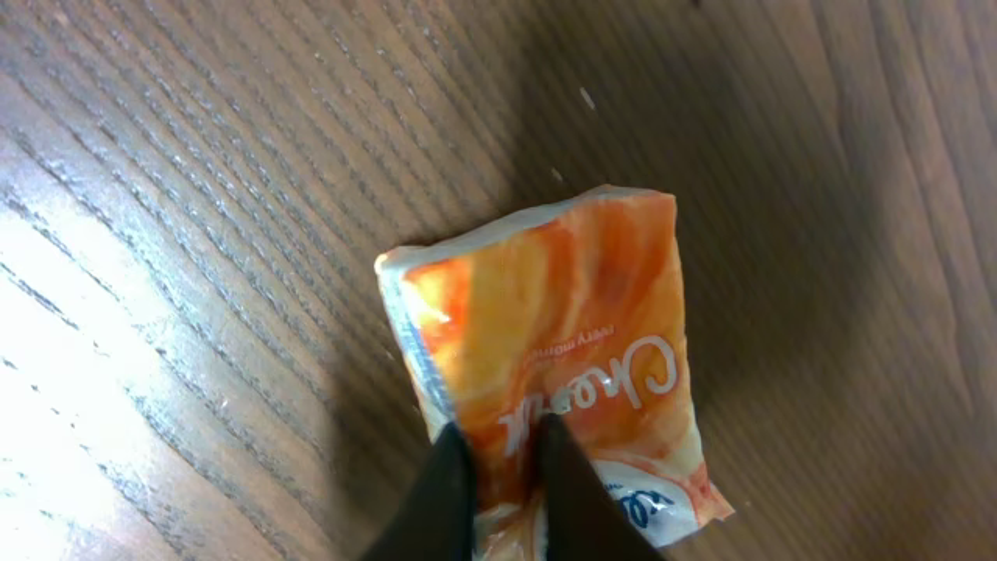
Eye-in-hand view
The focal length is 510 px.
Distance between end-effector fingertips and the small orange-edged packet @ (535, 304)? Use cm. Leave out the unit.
3
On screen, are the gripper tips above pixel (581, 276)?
no
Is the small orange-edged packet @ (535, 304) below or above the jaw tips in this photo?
above
